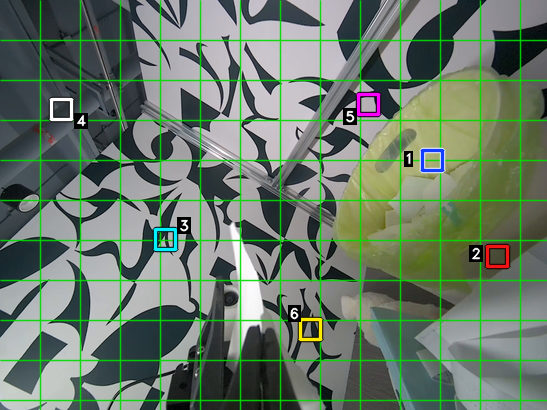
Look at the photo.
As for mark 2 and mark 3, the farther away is mark 3.
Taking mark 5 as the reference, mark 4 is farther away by 145.6 cm.
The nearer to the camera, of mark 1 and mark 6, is mark 1.
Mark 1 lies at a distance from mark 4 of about 273.8 cm.
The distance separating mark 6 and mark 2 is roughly 58.2 cm.
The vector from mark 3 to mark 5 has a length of 62.8 cm.
